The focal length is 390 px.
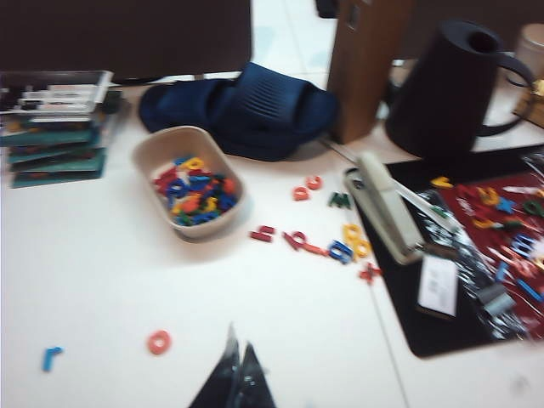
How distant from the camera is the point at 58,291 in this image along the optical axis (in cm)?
46.4

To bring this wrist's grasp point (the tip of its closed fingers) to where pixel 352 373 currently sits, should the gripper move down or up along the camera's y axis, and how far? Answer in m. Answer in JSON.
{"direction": "down", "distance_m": 0.142}

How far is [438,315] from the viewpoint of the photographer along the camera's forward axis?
442mm

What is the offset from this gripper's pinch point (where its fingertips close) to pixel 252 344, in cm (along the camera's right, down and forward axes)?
(-1.7, 11.9, 33.1)

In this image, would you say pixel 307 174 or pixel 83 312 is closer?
pixel 83 312

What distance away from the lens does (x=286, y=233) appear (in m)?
0.512

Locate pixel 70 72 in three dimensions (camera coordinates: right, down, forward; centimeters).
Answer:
(-31.4, -19.8, 59.3)

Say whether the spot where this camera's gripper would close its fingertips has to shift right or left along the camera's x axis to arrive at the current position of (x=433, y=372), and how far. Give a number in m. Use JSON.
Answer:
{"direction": "right", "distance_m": 0.174}

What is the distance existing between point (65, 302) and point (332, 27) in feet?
2.454

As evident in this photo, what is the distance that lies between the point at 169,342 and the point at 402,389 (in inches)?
9.85

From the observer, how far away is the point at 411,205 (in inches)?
21.27

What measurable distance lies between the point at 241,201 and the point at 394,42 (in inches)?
11.49

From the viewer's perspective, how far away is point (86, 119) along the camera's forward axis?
1.860 feet

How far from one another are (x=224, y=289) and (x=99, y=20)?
1.524 feet

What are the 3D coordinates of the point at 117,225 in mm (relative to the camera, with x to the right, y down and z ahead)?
(-215, 31, 524)

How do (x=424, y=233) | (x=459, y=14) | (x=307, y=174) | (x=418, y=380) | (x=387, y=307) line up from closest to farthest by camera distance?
(x=418, y=380) < (x=387, y=307) < (x=424, y=233) < (x=307, y=174) < (x=459, y=14)

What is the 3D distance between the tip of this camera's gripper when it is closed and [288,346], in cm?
35.2

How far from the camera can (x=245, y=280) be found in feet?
1.557

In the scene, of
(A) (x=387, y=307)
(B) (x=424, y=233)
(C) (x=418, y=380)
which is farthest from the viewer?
(B) (x=424, y=233)

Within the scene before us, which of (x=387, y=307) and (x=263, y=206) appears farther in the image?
(x=263, y=206)

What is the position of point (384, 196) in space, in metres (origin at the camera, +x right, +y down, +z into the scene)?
(0.138, -0.008, 0.494)

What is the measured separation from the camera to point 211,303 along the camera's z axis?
456 mm

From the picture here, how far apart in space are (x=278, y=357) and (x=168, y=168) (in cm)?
32.3

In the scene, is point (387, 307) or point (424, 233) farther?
point (424, 233)

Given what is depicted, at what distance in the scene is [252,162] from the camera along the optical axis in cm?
60.1

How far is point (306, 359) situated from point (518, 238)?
0.317m

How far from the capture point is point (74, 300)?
17.98 inches
